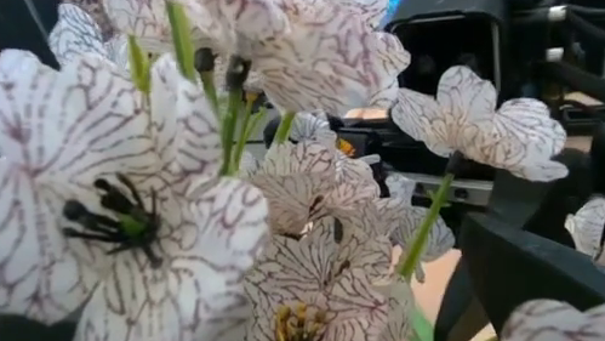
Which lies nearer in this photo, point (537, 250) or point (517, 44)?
point (537, 250)

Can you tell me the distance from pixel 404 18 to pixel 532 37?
0.054 metres

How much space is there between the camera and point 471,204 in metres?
0.174

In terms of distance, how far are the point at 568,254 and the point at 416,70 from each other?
10.9 centimetres

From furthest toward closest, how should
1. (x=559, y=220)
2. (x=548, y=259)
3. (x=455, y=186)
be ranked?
(x=455, y=186) > (x=559, y=220) > (x=548, y=259)

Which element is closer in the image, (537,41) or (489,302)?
(489,302)

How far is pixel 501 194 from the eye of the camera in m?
0.149

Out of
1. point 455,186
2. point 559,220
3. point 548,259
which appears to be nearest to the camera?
point 548,259

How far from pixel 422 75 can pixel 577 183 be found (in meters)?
0.075

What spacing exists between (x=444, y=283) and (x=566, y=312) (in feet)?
1.217

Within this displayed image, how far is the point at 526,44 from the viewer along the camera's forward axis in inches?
6.17

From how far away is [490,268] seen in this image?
90 mm

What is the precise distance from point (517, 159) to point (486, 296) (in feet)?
0.208

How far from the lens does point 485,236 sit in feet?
0.302

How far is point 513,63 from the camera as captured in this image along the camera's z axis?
15.8cm

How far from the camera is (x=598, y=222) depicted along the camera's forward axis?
0.148 meters

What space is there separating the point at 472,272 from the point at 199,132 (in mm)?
76

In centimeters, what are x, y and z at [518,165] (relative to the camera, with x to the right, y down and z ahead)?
(7.6, -0.2, 13.6)

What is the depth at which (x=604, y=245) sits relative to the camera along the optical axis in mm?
152

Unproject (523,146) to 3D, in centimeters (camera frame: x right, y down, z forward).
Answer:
(7.8, -0.9, 13.5)

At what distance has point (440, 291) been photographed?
402mm

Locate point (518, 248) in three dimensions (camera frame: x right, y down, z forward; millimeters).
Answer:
(45, 16, 80)

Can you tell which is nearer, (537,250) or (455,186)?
(537,250)
